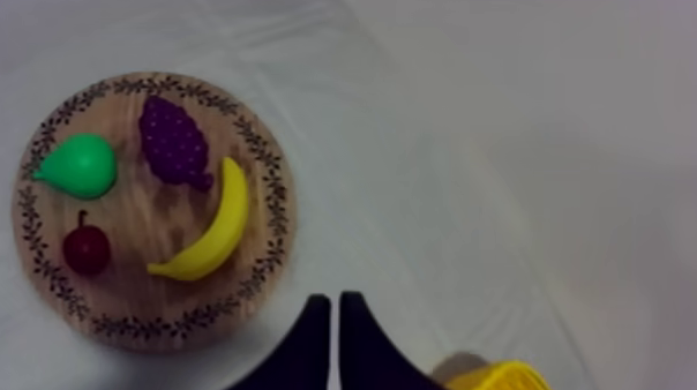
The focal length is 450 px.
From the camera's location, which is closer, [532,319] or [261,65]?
[261,65]

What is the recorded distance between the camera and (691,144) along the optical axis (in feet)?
1.319

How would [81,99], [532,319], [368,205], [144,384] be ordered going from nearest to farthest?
[144,384] → [81,99] → [368,205] → [532,319]

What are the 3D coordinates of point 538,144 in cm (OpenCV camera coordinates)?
(24.7, -6.6, 54.7)

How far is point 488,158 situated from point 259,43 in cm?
34.6

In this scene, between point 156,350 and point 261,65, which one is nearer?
point 156,350

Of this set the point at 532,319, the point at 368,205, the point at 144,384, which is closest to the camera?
the point at 144,384

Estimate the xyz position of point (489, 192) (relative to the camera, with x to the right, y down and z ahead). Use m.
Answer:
(0.199, -0.004, 0.613)

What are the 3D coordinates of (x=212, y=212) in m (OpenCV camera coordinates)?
(-0.140, 0.018, 0.451)

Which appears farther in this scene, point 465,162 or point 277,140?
point 465,162

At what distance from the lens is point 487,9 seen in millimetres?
520

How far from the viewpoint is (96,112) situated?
429 millimetres

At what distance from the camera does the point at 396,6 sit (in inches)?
23.70

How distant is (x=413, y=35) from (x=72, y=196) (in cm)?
48.2

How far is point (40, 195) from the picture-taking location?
37.2 centimetres

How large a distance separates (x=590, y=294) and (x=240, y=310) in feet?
1.571

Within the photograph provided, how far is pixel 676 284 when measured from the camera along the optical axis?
18.41 inches

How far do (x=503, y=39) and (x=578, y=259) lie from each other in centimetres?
31.5

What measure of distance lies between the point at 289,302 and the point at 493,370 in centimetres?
22.2

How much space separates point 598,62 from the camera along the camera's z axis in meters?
0.450

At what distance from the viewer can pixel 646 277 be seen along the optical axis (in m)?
0.498

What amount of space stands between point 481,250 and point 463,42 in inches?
11.09

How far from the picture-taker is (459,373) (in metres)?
0.509
